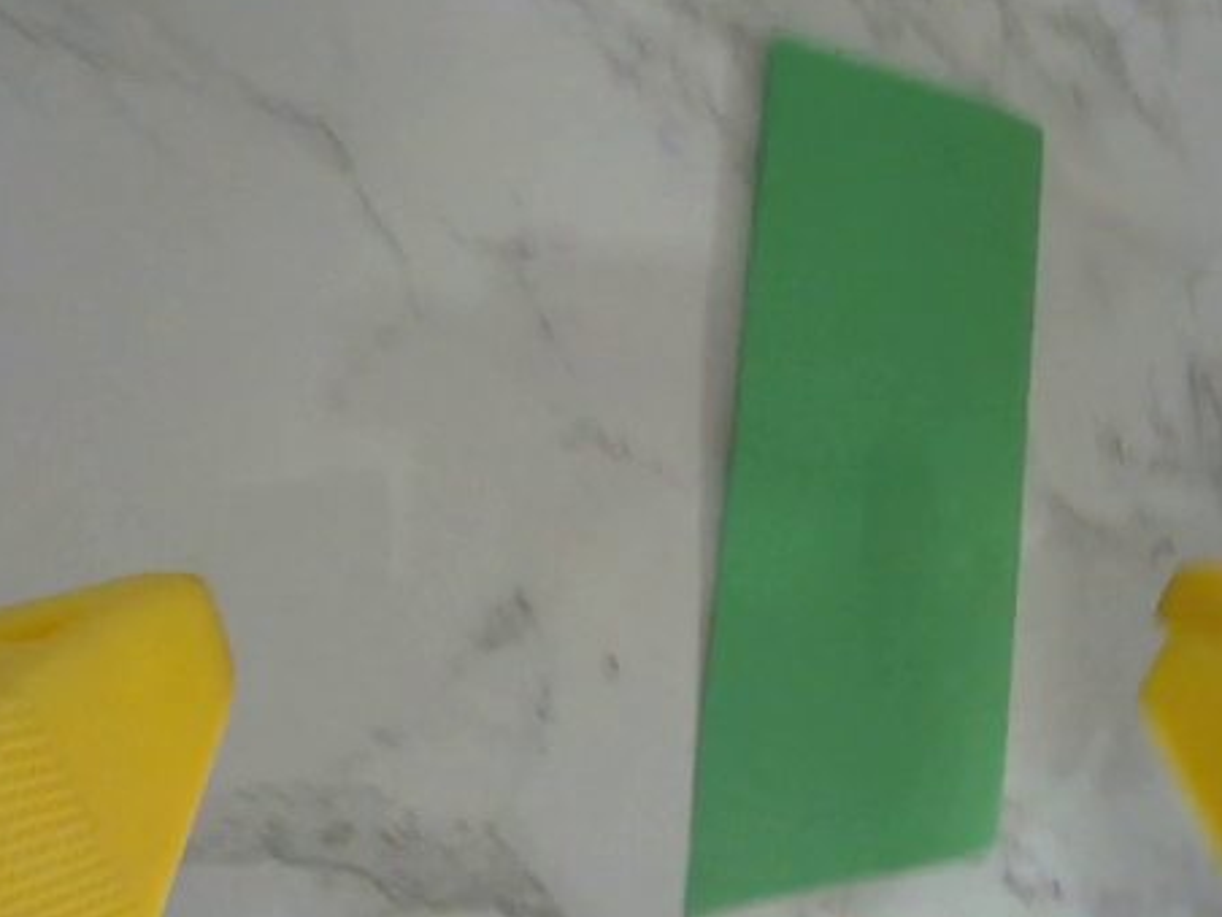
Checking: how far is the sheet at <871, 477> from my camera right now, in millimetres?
260 millimetres or so.
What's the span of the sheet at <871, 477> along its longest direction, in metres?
0.198 metres, roughly.
